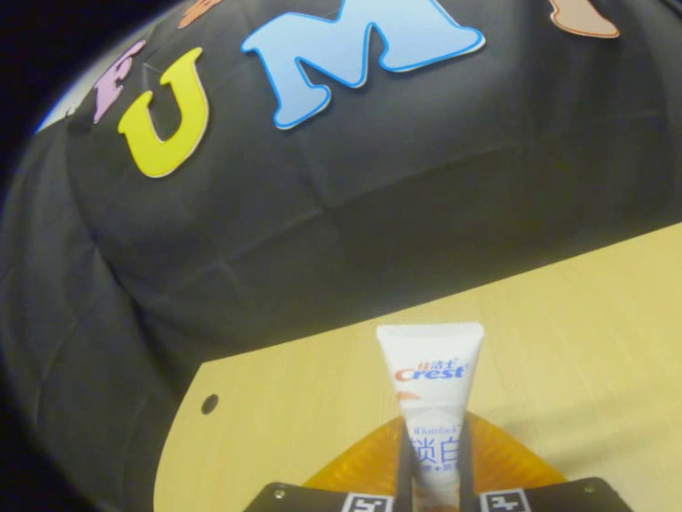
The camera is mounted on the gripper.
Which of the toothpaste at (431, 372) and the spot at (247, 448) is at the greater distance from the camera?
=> The spot at (247, 448) lies farther out.
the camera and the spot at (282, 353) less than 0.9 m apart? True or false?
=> true
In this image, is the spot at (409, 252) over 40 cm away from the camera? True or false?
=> true
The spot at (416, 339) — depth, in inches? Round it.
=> It's about 4 in away.
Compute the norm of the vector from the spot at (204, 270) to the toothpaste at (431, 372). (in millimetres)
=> Close to 664 mm.
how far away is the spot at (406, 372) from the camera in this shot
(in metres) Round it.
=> I'd estimate 0.11 m.
